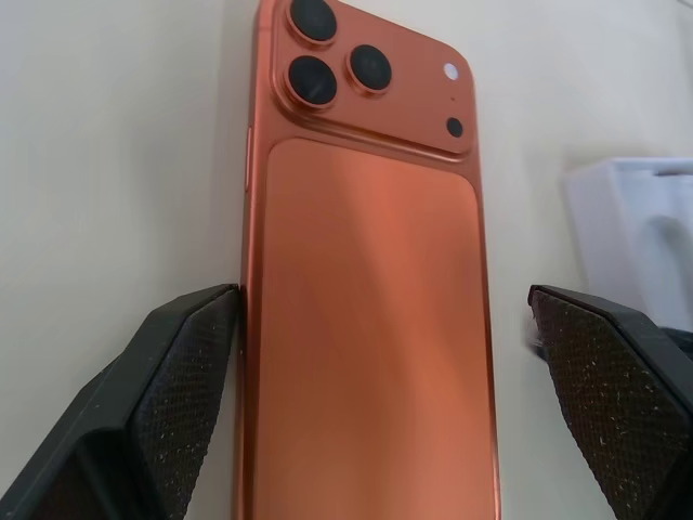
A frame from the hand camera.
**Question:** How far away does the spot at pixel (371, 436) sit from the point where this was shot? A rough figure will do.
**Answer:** It's roughly 97 mm from the lens.

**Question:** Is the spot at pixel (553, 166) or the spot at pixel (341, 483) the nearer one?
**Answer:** The spot at pixel (341, 483).

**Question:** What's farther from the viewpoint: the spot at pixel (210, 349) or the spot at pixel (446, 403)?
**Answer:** My answer is the spot at pixel (446, 403).

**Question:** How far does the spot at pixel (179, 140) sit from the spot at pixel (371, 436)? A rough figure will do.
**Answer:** Roughly 84 mm in a straight line.

